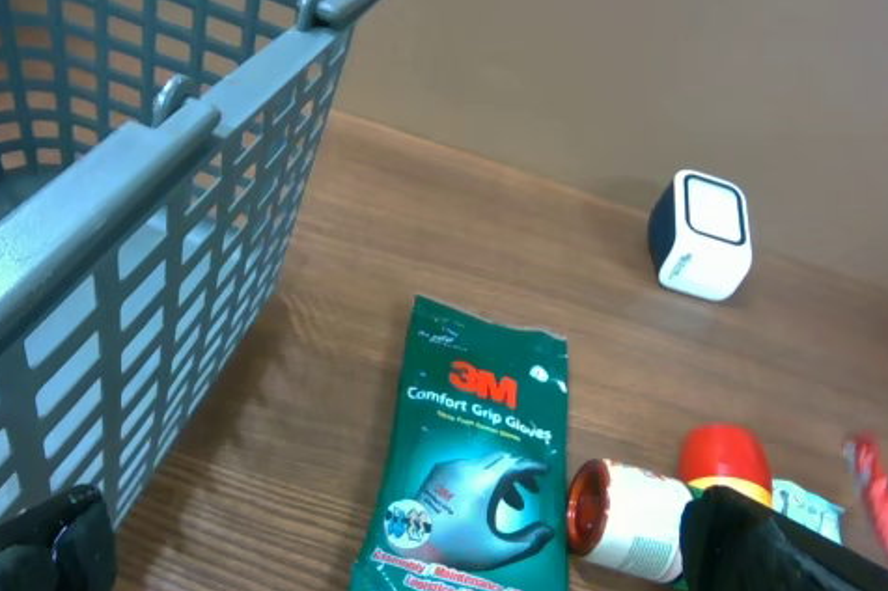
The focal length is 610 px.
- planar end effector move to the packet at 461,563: right 0.032 m and down 0.224 m
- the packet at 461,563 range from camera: 0.358 m
